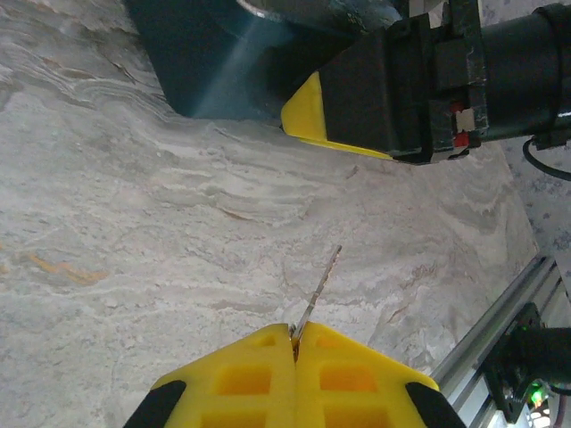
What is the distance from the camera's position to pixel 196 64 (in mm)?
169

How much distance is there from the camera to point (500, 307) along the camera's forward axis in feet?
1.47

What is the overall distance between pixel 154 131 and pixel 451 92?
0.521 feet

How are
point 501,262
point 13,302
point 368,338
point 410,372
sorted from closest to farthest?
point 410,372 < point 13,302 < point 368,338 < point 501,262

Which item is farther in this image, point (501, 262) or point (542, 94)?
point (501, 262)

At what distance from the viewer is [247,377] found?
2.82 inches

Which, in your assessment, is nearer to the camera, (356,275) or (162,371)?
(162,371)

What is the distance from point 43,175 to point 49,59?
64 millimetres

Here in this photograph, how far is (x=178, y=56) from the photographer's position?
17.6cm

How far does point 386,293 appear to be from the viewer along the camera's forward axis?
0.999 feet

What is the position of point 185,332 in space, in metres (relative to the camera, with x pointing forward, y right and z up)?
(0.186, -0.056, -0.063)

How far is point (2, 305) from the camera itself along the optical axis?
141 mm

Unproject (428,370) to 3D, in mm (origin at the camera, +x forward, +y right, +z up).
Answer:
(315, 126, -141)

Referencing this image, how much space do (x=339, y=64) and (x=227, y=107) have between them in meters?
0.06

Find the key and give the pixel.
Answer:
(319, 288)

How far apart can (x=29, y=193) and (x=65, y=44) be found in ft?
0.28

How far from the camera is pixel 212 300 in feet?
0.66

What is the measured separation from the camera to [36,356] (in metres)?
0.14
